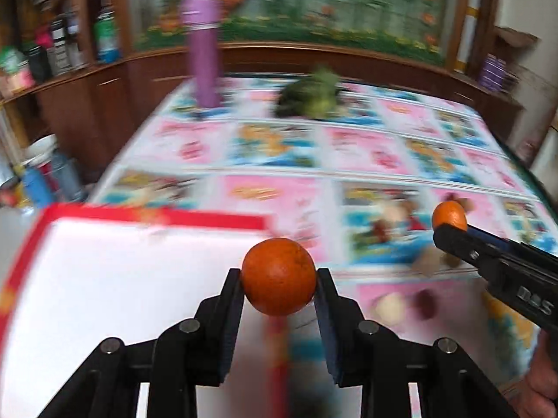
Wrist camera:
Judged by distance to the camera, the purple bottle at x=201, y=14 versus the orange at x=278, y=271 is farther.
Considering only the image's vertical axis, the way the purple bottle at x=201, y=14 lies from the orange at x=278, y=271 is up.
